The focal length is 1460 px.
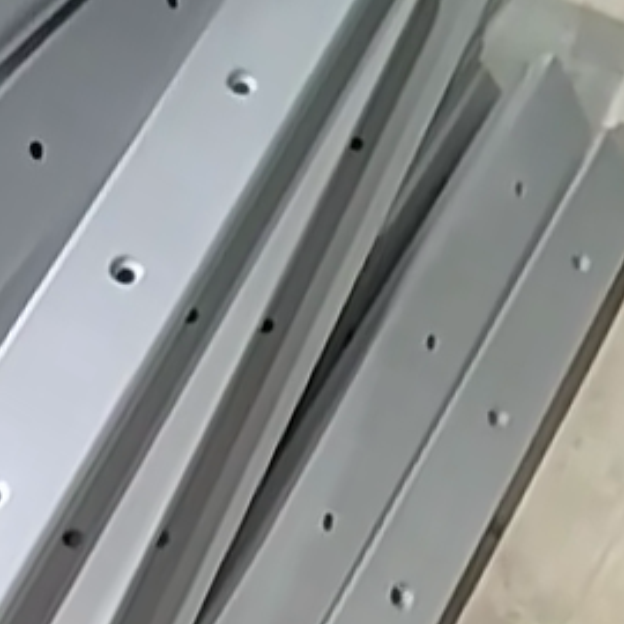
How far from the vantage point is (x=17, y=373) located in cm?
30.4

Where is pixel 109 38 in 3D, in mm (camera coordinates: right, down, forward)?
(-47, -64, 341)

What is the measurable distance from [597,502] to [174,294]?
0.145 m

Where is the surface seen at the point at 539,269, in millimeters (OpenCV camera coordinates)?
(63, -12, 414)

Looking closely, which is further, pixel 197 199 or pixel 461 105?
pixel 461 105

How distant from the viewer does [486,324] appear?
1.301ft

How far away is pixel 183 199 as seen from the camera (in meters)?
0.330

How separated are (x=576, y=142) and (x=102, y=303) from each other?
0.173 metres

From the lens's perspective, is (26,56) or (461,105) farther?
(461,105)

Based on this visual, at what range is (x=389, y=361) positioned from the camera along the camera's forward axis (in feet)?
1.218

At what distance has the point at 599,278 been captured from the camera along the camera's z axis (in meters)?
0.429

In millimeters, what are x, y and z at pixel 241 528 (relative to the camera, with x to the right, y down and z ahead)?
(-16, 49, 329)

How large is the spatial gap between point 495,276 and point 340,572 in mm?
98

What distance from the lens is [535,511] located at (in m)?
0.398

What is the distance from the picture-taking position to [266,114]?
0.345 m

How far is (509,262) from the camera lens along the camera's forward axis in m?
0.406

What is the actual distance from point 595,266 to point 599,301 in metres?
0.010

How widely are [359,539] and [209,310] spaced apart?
0.232 ft

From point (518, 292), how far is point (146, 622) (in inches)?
6.02

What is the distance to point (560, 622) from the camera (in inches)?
14.97

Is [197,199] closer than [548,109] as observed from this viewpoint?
Yes
